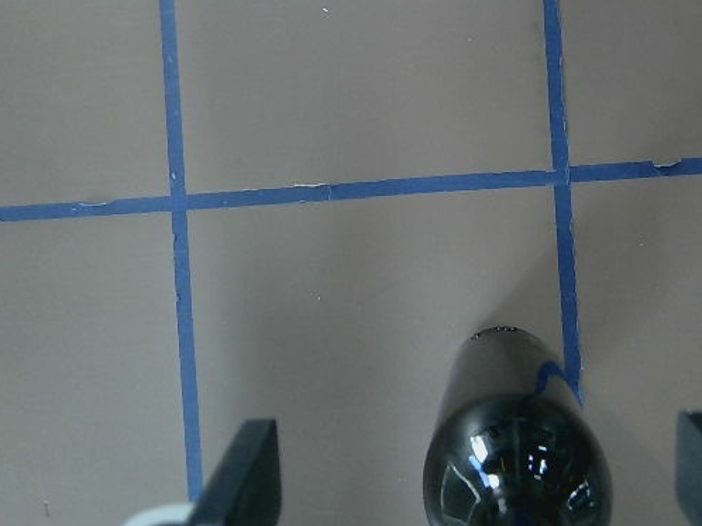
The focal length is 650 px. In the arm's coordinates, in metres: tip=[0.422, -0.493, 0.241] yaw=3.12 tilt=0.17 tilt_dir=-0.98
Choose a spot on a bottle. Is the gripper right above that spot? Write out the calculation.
Bottle: at (513, 460)
Spot straight below the gripper: (485, 303)
Offset right in the picture ≈ 0.011 m
Offset up in the picture ≈ -0.035 m
Picture right, in the arm's axes = (cos(yaw), sin(yaw)) = (cos(3.12), sin(3.12)) = (-1.000, 0.022)
Picture up, in the arm's axes = (-sin(yaw), cos(yaw)) = (-0.022, -1.000)
Move = offset right × picture right + offset up × picture up = 0.011 × (-1.000, 0.022) + (-0.035) × (-0.022, -1.000) = (-0.010, 0.035) m
Goal = tip + move = (0.422, -0.493) + (-0.010, 0.035) = (0.412, -0.458) m
Distance to move = √((-0.010)² + 0.035²) = 0.036 m
Lined up (within 0.02 m)? 0.036 ≥ 0.02, so no
